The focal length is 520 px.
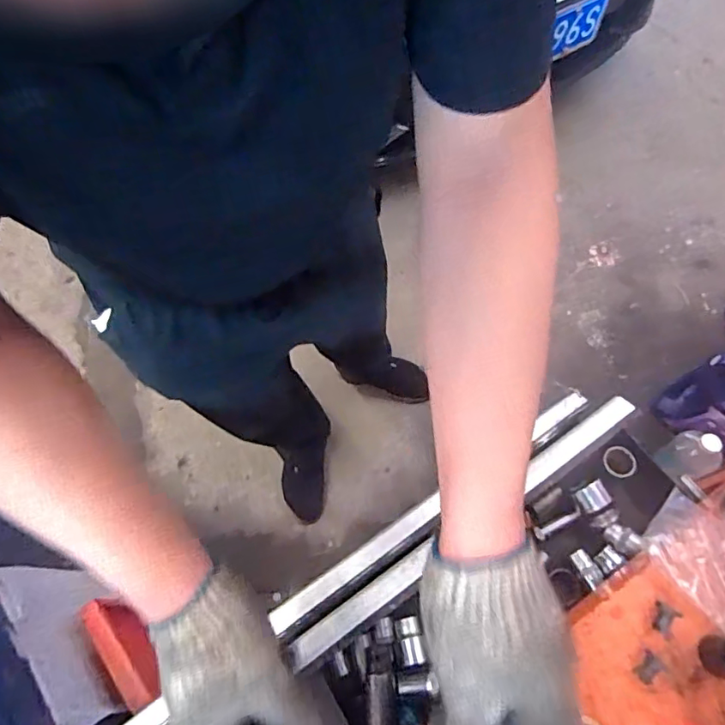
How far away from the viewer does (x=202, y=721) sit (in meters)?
0.339

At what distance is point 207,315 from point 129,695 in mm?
464

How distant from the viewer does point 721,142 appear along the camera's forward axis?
1937 millimetres

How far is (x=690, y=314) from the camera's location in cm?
165.2

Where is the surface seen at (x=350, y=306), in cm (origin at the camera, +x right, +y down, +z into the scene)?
(-1.9, -9.7, 84.8)

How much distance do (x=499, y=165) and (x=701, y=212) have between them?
192.7cm

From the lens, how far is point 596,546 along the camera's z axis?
55.4 centimetres

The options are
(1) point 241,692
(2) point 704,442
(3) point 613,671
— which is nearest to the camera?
(1) point 241,692

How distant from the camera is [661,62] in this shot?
2069 millimetres

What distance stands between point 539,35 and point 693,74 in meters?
2.394

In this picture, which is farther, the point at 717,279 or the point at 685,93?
the point at 685,93

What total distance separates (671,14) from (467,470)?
2.700m

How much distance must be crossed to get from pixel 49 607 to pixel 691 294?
6.148ft

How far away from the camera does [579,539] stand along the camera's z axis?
56.3 centimetres

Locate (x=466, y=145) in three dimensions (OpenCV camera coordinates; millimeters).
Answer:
(72, -151, 346)

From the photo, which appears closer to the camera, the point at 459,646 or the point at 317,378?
the point at 459,646

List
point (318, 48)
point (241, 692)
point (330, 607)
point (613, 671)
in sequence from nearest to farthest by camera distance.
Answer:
point (318, 48) < point (241, 692) < point (613, 671) < point (330, 607)

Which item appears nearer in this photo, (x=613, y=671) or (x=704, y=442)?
(x=613, y=671)

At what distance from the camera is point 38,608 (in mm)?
658

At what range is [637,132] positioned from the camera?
2022 mm

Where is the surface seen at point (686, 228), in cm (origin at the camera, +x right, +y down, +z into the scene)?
(114.4, -48.1, 179.4)

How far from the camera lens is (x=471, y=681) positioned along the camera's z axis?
29.3 centimetres

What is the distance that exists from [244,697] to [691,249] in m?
1.981
